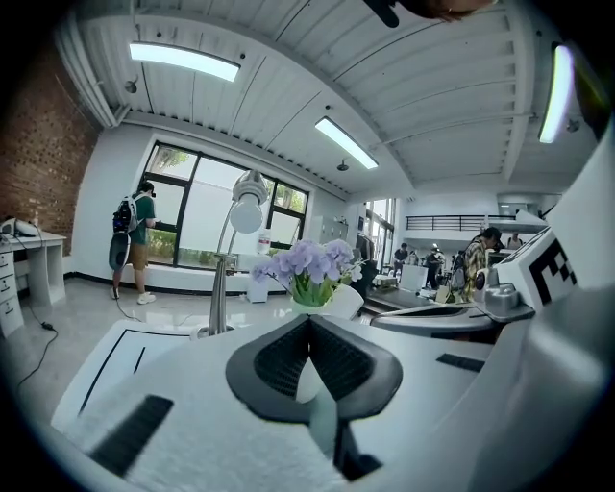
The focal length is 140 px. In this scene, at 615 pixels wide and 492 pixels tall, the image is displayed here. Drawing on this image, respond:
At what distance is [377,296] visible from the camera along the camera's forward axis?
2.97m

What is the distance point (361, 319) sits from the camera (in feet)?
7.30

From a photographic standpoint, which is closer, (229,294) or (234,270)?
(229,294)

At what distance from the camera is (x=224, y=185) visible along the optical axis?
240.6 cm

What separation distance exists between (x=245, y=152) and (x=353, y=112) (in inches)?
75.24

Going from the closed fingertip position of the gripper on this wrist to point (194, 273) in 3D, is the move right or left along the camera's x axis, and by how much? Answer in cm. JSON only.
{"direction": "left", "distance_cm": 186.1}

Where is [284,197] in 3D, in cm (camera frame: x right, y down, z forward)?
(-53.1, -108.4, 320.6)

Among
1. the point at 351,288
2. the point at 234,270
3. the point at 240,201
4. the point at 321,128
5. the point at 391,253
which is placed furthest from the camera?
the point at 391,253

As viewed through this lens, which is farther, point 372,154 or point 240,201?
point 372,154

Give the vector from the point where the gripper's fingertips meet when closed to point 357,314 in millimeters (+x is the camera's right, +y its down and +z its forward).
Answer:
(883, 1203, 2270)

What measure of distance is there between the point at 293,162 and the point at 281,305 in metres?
2.80

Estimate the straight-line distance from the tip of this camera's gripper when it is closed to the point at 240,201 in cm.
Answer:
18.0

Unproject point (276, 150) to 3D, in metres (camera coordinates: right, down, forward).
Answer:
(-0.603, -1.790, 2.434)

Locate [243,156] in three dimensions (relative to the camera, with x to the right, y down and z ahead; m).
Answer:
(-1.185, -1.632, 2.299)

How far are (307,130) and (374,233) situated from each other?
13.394 feet

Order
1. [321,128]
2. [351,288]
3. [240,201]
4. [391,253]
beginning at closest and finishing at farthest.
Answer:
[240,201] → [351,288] → [321,128] → [391,253]

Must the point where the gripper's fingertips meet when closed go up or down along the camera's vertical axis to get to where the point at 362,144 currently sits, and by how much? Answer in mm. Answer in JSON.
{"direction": "up", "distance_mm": 1613}

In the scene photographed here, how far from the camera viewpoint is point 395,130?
1.48m

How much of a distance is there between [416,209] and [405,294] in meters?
4.37

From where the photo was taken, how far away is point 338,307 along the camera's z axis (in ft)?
2.84

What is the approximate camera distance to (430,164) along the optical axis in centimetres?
187.2

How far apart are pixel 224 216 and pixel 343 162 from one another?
2294 millimetres

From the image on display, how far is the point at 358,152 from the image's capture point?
1.71 m

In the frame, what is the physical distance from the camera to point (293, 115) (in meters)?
1.59

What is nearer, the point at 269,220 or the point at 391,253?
the point at 269,220

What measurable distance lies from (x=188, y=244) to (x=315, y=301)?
2.82 meters

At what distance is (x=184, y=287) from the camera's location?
6.238 ft
